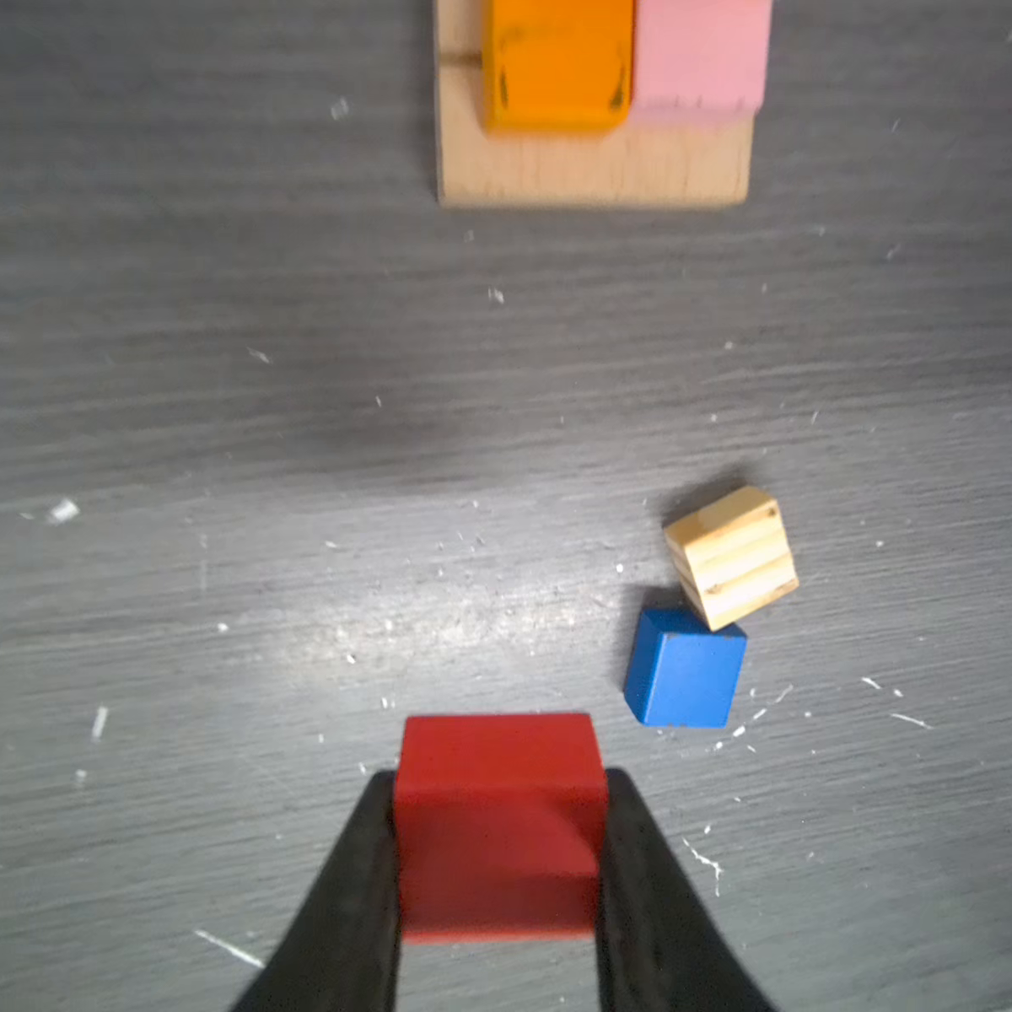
If the gripper always grabs whichever remaining object is closest to the camera, would it grab the blue square block at 686,665 earlier than the red block at 500,806?
A) no B) yes
Answer: A
Treating the image as a 2D array with row 0 at the bottom, is the orange block at 556,61 in a lower-numbered row than the blue square block at 686,665?
A) yes B) no
Answer: B
After mirroring the image top-to-bottom, which would appear higher, the blue square block at 686,665 or the orange block at 556,61?
A) the blue square block B) the orange block
Answer: A
If the aim is to nudge the red block at 500,806 so it ends up nearer the plain cube at 702,40, should the gripper contact the red block at 500,806 on its left or right side from the camera's perspective?
A) right B) left
Answer: B
If the wrist camera rolled 180 degrees about its lens axis, on which side of the blue square block at 686,665 would the red block at 500,806 appear, left or right?
A) right B) left
Answer: A
